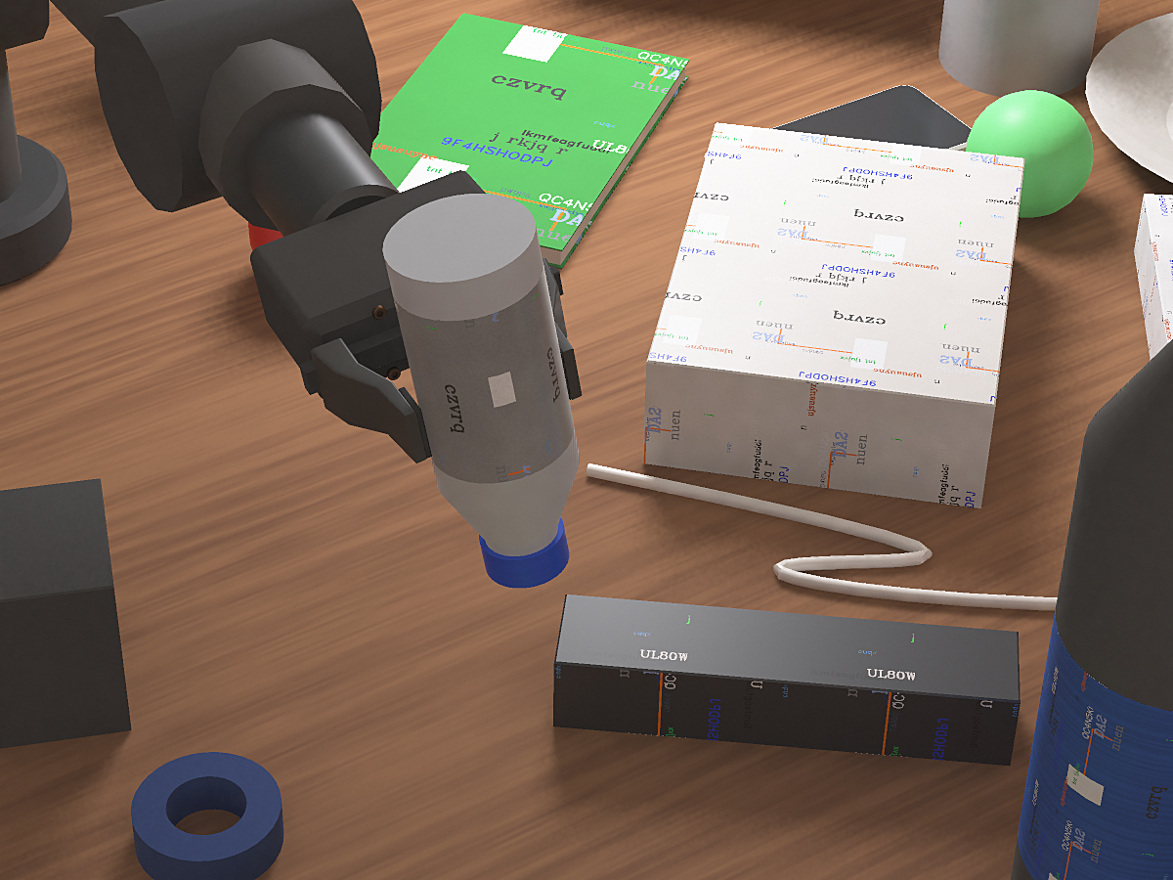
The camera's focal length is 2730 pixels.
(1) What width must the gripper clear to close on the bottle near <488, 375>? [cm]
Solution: 5
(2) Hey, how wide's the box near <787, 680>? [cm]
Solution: 6
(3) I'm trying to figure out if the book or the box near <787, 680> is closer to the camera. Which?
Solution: box
